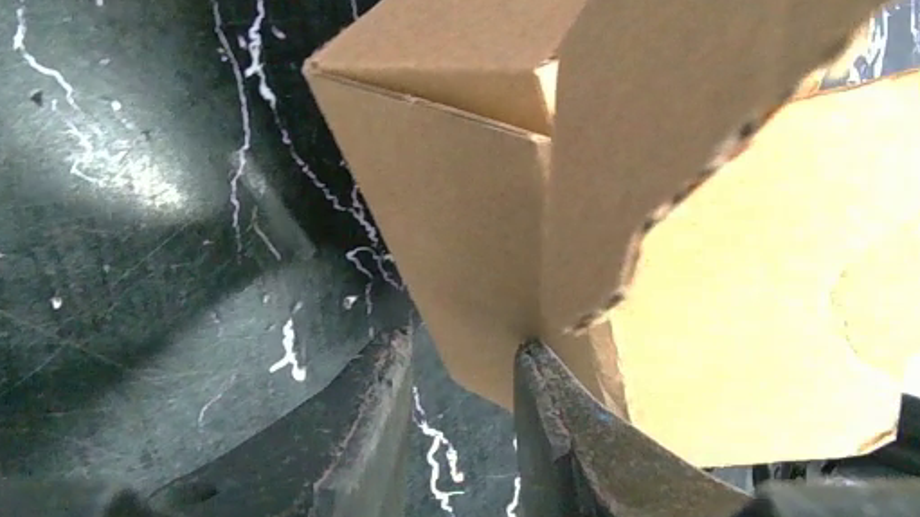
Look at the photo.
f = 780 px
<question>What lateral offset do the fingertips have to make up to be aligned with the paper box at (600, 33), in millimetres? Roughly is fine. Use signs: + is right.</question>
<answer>19</answer>
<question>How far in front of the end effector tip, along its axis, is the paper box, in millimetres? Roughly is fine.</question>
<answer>5</answer>
